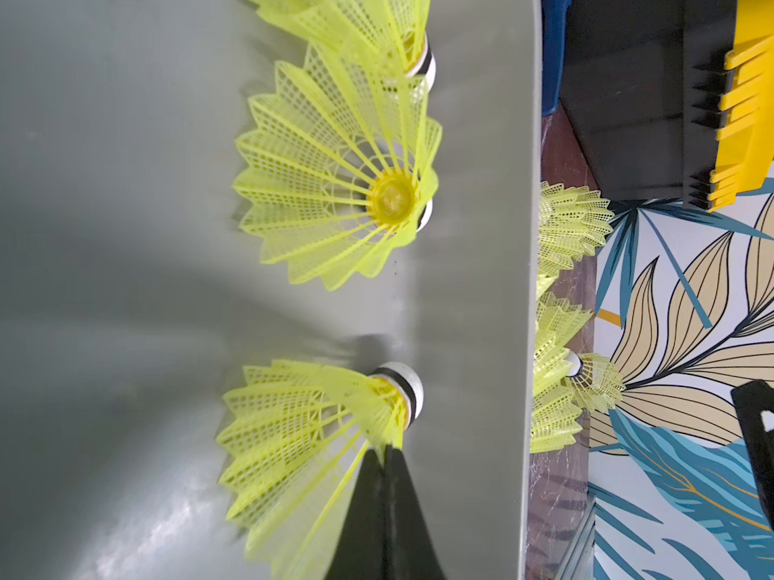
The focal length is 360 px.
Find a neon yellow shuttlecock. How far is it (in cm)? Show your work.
Position in the image: (338, 182)
Opposite edges: (236, 143), (427, 202)
Size in the image = √((427 - 236)² + (202 - 143)²) = 200 px
Physical size ≈ 6.3 cm
Distance = focal length × physical size / size in the image = 360 × 6.3 / 200 = 11.3 cm
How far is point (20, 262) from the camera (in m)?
0.074
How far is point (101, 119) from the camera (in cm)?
8.3
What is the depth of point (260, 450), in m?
0.117
